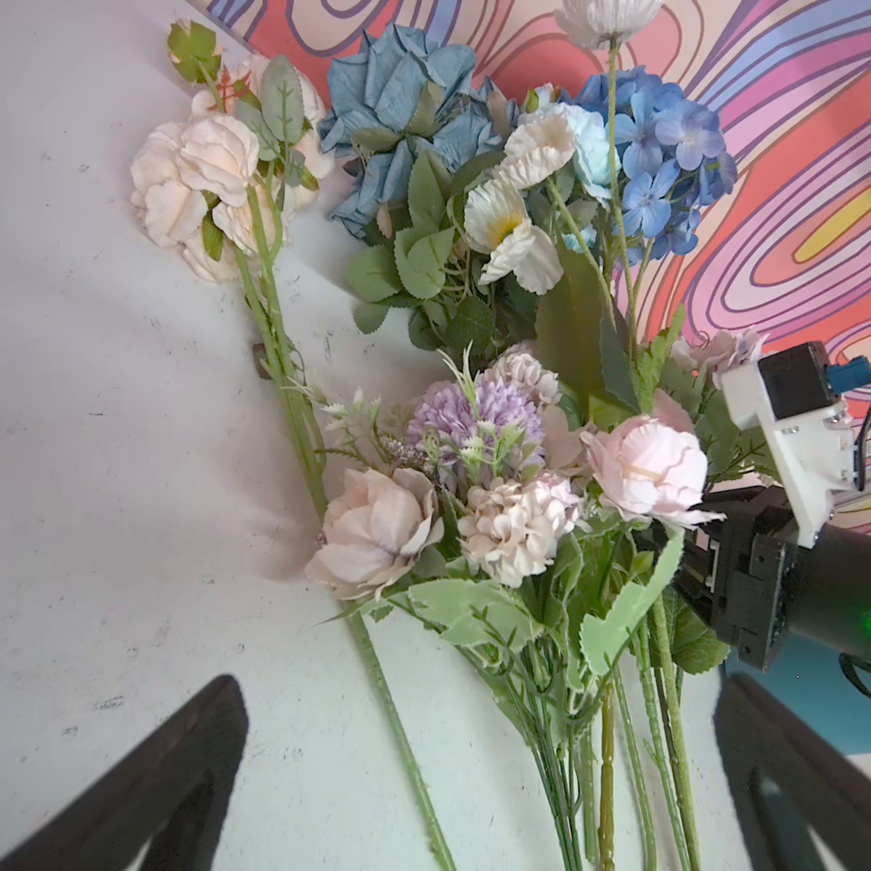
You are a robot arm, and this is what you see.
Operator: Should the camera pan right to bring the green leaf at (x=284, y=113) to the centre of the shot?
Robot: No.
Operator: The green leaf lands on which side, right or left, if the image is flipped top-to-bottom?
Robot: Left.
